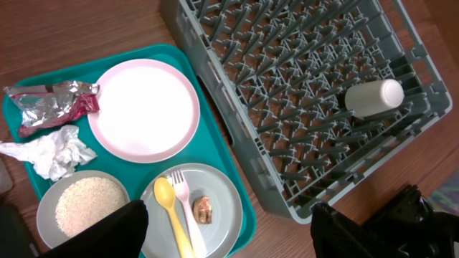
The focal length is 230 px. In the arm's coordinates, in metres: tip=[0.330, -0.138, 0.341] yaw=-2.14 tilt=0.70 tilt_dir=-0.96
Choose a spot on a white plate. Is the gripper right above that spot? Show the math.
White plate: pixel (143, 110)
Spot straight below the gripper: (171, 181)
Offset right in the picture ≈ -0.054 m
Offset up in the picture ≈ 0.126 m
Picture right, in the arm's axes = (cos(yaw), sin(yaw)) = (cos(-2.14), sin(-2.14)) = (-0.539, -0.842)
Picture up, in the arm's axes = (-sin(yaw), cos(yaw)) = (0.842, -0.539)
Move = offset right × picture right + offset up × picture up = -0.054 × (-0.539, -0.842) + 0.126 × (0.842, -0.539) = (0.135, -0.022) m
New position = tip + move = (0.330, -0.138) + (0.135, -0.022) = (0.465, -0.160) m
Length of the move = √(0.135² + (-0.022)²) = 0.137 m
Lined up (within 0.02 m)? 0.137 ≥ 0.02, so no
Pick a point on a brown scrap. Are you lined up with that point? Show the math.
Brown scrap: pixel (204, 209)
Spot straight below the gripper: (171, 181)
Offset right in the picture ≈ 0.060 m
Offset up in the picture ≈ -0.049 m
Picture right, in the arm's axes = (cos(yaw), sin(yaw)) = (cos(-2.14), sin(-2.14)) = (-0.539, -0.842)
Picture up, in the arm's axes = (-sin(yaw), cos(yaw)) = (0.842, -0.539)
Move = offset right × picture right + offset up × picture up = 0.060 × (-0.539, -0.842) + (-0.049) × (0.842, -0.539) = (-0.074, -0.024) m
New position = tip + move = (0.330, -0.138) + (-0.074, -0.024) = (0.256, -0.162) m
Length of the move = √((-0.074)² + (-0.024)²) = 0.078 m
Lined up (within 0.02 m)? 0.078 ≥ 0.02, so no
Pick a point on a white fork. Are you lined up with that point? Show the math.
White fork: pixel (185, 208)
Spot straight below the gripper: (171, 181)
Offset right in the picture ≈ 0.026 m
Offset up in the picture ≈ -0.046 m
Picture right, in the arm's axes = (cos(yaw), sin(yaw)) = (cos(-2.14), sin(-2.14)) = (-0.539, -0.842)
Picture up, in the arm's axes = (-sin(yaw), cos(yaw)) = (0.842, -0.539)
Move = offset right × picture right + offset up × picture up = 0.026 × (-0.539, -0.842) + (-0.046) × (0.842, -0.539) = (-0.053, 0.003) m
New position = tip + move = (0.330, -0.138) + (-0.053, 0.003) = (0.277, -0.135) m
Length of the move = √((-0.053)² + 0.003²) = 0.053 m
Lined up (within 0.02 m)? 0.053 ≥ 0.02, so no
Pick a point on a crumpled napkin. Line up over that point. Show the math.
Crumpled napkin: pixel (50, 153)
Spot straight below the gripper: (171, 181)
Offset right in the picture ≈ -0.183 m
Offset up in the picture ≈ 0.042 m
Picture right, in the arm's axes = (cos(yaw), sin(yaw)) = (cos(-2.14), sin(-2.14)) = (-0.539, -0.842)
Picture up, in the arm's axes = (-sin(yaw), cos(yaw)) = (0.842, -0.539)
Move = offset right × picture right + offset up × picture up = -0.183 × (-0.539, -0.842) + 0.042 × (0.842, -0.539) = (0.134, 0.131) m
New position = tip + move = (0.330, -0.138) + (0.134, 0.131) = (0.464, -0.007) m
Length of the move = √(0.134² + 0.131²) = 0.187 m
Lined up already (within 0.02 m)? 0.187 ≥ 0.02, so no
